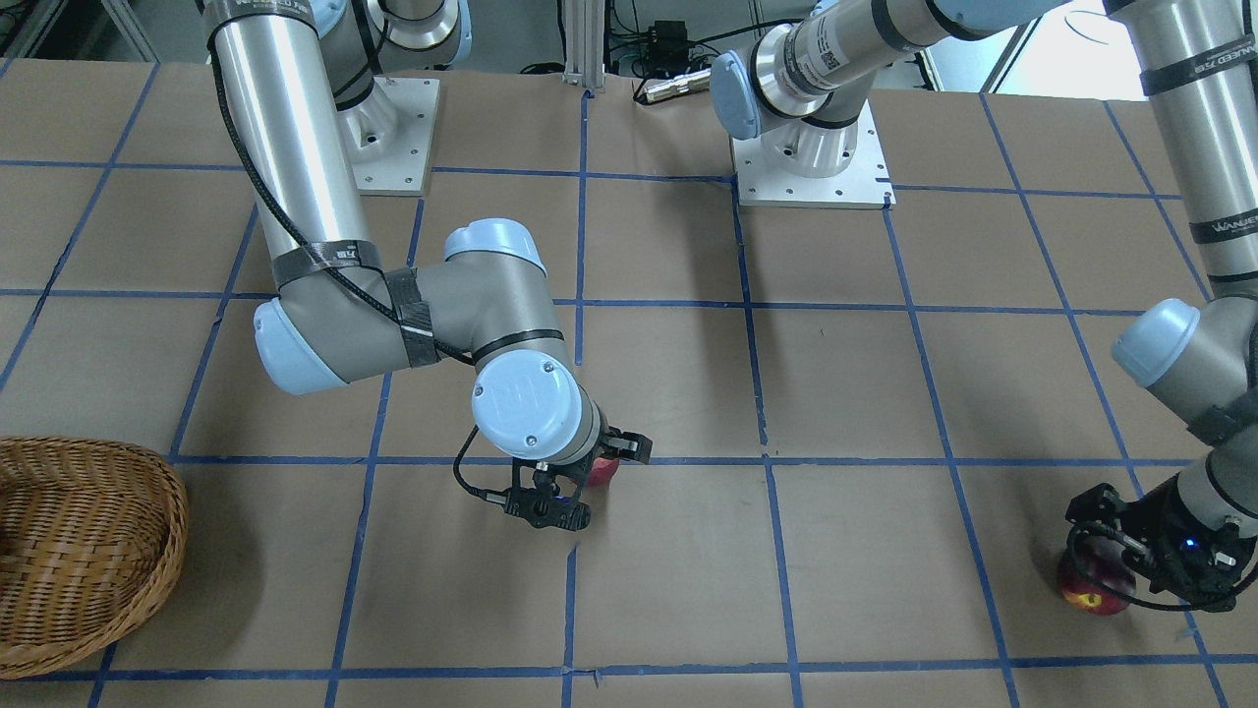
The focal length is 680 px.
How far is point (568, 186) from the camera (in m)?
1.083
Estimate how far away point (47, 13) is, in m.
2.326
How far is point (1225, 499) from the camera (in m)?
0.589
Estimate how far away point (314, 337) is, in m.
0.506
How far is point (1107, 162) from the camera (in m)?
1.162
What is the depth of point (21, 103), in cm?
110.6
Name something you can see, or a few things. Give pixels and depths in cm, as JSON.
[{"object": "woven wicker basket", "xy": [93, 533], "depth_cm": 76.7}]
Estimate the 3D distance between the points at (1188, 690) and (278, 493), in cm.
105.5
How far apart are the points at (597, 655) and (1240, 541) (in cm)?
60.6
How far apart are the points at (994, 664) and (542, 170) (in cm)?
90.3
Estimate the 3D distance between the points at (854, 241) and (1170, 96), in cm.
46.2
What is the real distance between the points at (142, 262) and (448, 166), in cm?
45.1
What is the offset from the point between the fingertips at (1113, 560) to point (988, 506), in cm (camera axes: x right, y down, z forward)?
-10.1, -4.3, 7.6
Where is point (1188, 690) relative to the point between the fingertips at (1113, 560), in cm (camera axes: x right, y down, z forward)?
6.8, 13.7, -2.1
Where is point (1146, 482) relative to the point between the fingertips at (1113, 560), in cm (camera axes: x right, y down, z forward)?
11.2, -7.0, 9.9
